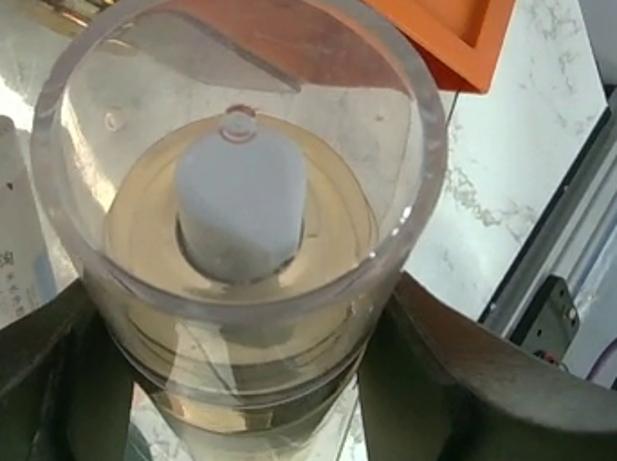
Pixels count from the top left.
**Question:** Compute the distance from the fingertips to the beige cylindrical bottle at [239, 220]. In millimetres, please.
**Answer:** 60mm

